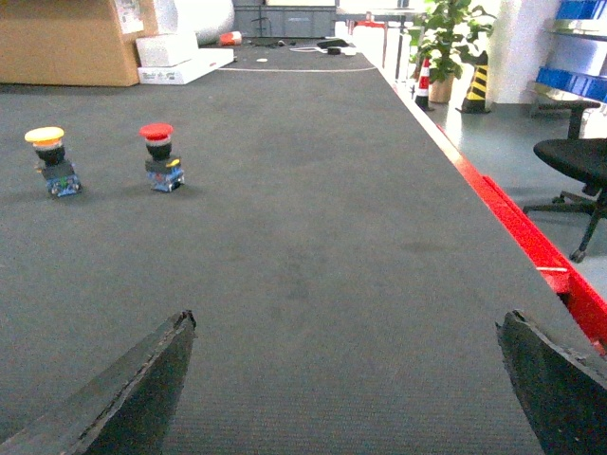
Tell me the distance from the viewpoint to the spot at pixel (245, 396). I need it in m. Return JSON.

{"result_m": 0.246}

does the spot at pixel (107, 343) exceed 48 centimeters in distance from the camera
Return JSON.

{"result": false}

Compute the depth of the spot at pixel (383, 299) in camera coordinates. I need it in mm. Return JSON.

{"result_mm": 319}

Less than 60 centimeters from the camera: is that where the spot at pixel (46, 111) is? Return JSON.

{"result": false}

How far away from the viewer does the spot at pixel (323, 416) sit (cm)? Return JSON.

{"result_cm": 23.7}

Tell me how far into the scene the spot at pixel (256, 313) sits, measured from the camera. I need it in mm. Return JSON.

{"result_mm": 303}

